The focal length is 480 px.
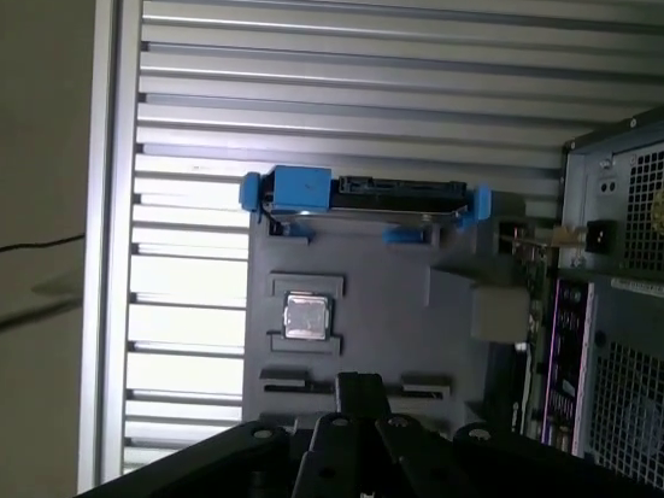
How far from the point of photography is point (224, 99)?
37.5cm

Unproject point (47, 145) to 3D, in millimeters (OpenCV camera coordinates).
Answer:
(-705, -257, 1165)

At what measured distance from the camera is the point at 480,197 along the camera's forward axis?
217mm

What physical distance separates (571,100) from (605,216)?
103mm

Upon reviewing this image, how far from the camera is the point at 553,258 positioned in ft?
1.270

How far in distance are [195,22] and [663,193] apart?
1.149 feet

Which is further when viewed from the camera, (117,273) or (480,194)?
(117,273)

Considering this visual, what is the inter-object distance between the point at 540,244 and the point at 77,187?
3.866 ft

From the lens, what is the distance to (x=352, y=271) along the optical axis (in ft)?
1.221

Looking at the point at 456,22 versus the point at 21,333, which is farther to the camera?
the point at 21,333

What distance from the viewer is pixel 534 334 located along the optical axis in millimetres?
306

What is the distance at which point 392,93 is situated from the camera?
0.378m

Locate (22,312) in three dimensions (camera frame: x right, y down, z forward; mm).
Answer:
(-387, 80, 582)

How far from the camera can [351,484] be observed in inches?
3.27

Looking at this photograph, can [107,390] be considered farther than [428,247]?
Yes

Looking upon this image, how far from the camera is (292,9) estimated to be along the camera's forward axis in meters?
0.374

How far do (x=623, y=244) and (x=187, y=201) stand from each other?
318 millimetres

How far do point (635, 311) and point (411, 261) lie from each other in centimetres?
15.2

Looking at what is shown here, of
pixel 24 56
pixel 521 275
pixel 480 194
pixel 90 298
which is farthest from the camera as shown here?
pixel 24 56

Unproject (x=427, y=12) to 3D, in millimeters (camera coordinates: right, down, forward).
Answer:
(75, -186, 377)

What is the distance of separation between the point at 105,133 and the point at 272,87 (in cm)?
13.6

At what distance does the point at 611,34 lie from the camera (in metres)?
0.381

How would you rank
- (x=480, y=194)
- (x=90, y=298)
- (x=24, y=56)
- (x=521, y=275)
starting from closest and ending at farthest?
(x=480, y=194)
(x=521, y=275)
(x=90, y=298)
(x=24, y=56)
